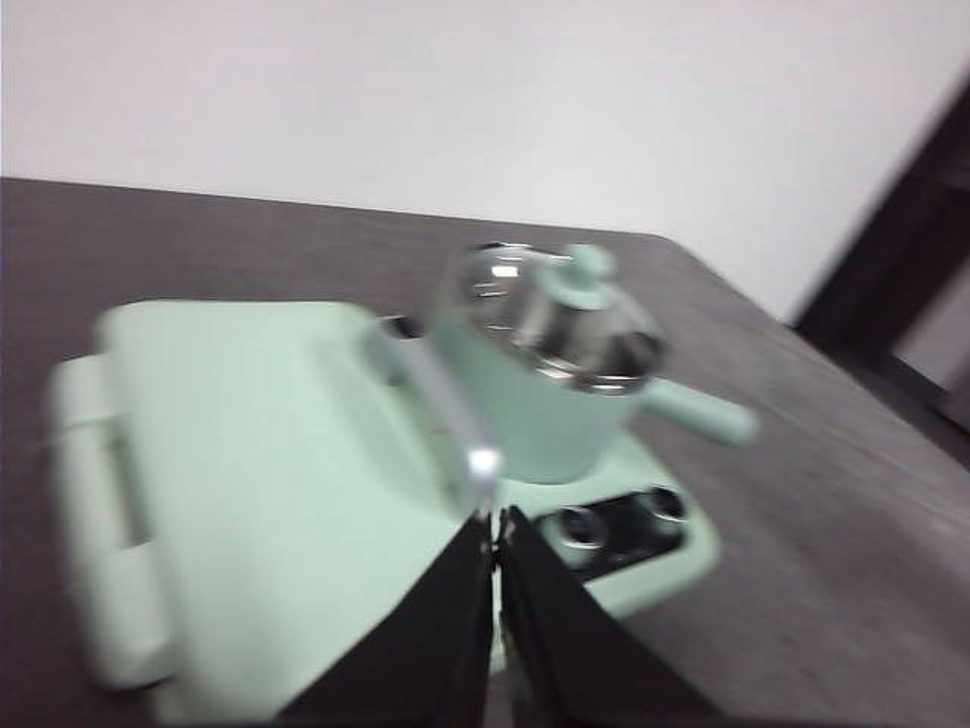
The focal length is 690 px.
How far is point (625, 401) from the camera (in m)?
0.432
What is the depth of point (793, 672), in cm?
47.6
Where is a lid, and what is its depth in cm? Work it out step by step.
Position in the image: (556, 311)
Endpoints: (480, 247), (655, 369)
Apparent size = √((655 - 480)² + (369 - 247)²) = 213 px
Physical size ≈ 14.7 cm
Depth = focal length × physical size / apparent size = 690 × 14.7 / 213 = 47.6 cm
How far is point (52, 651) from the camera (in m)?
0.316
